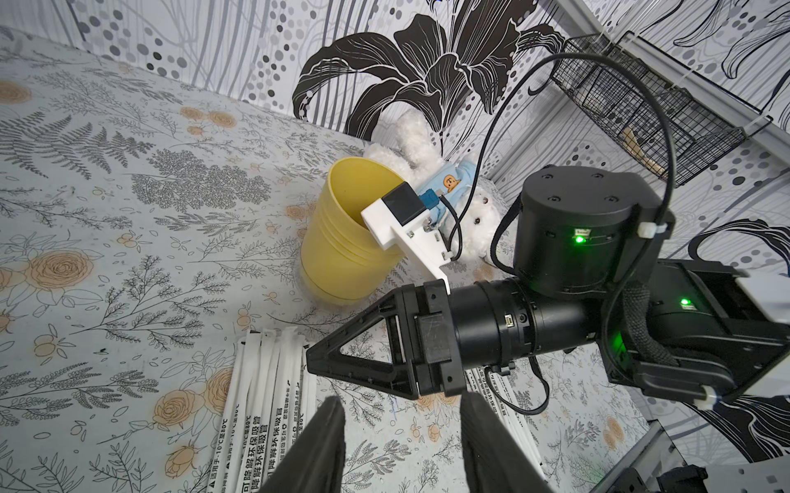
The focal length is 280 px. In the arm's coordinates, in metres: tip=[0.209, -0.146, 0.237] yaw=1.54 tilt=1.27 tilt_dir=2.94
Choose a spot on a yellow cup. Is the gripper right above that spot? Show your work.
Yellow cup: at (347, 264)
Where the gripper would land: (270, 480)
Offset right in the picture ≈ 0.009 m
Offset up in the picture ≈ 0.155 m
Picture right, in the arm's axes = (cos(yaw), sin(yaw)) = (cos(1.54), sin(1.54)) = (0.031, 1.000)
Picture up, in the arm's axes = (-sin(yaw), cos(yaw)) = (-1.000, 0.031)
Move = offset right × picture right + offset up × picture up = 0.009 × (0.031, 1.000) + 0.155 × (-1.000, 0.031) = (-0.155, 0.014) m
New position = tip + move = (0.209, -0.146) + (-0.155, 0.014) = (0.054, -0.132) m
Length of the move = √((-0.155)² + 0.014²) = 0.156 m
Lined up (within 0.02 m)? 0.156 ≥ 0.02, so no
